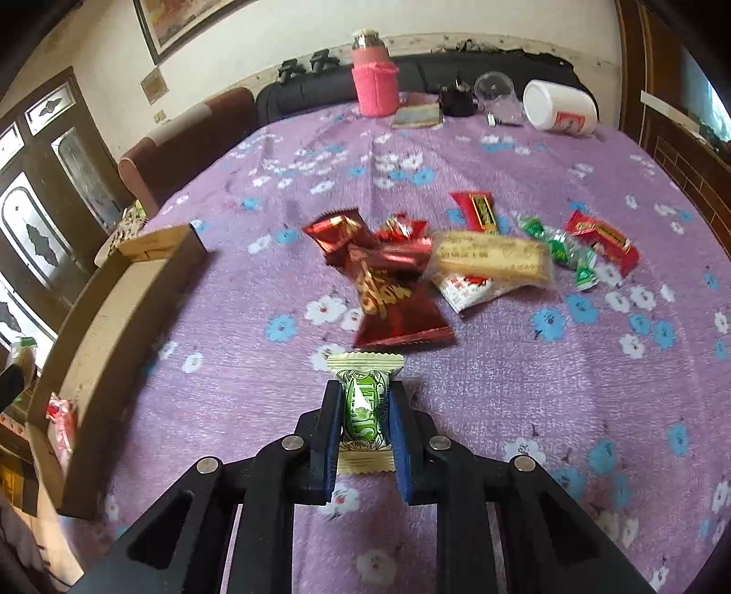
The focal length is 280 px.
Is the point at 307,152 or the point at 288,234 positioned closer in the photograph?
the point at 288,234

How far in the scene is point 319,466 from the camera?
0.231 ft

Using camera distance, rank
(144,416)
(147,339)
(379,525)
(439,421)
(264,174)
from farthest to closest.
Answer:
(264,174) > (147,339) > (144,416) > (439,421) > (379,525)

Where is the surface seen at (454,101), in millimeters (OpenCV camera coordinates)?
(158, -364, 355)

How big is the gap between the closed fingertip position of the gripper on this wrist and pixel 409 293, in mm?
56

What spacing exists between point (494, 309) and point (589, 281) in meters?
0.07

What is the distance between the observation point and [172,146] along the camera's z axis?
967 mm

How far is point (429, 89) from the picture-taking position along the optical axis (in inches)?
38.30

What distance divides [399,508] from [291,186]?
323mm

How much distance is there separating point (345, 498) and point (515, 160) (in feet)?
1.15

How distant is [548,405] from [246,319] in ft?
0.65

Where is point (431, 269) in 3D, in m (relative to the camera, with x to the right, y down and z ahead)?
(0.042, -0.028, 0.165)

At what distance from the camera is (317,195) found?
0.882 feet

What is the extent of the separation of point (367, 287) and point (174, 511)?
128mm

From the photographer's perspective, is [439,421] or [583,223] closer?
[439,421]

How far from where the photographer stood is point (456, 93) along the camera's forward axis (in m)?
0.34

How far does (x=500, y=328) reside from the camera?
5.68 inches

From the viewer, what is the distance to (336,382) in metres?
0.12

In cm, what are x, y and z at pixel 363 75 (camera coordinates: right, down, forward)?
(0.4, -42.9, 36.5)

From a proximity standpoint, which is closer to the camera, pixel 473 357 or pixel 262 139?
pixel 473 357

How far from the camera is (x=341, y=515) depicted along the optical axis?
106mm

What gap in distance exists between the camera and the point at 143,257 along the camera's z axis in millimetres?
293

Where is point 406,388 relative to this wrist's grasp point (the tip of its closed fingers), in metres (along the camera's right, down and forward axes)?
(0.022, 0.001, 0.009)

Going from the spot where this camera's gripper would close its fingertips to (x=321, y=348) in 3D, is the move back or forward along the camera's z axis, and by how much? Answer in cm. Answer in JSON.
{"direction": "forward", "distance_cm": 3.4}

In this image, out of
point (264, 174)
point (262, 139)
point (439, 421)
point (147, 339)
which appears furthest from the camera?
point (262, 139)

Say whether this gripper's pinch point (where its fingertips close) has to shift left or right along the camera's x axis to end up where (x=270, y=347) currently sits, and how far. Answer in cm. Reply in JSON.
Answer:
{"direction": "left", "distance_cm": 5.9}

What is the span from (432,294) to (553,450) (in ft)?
0.38
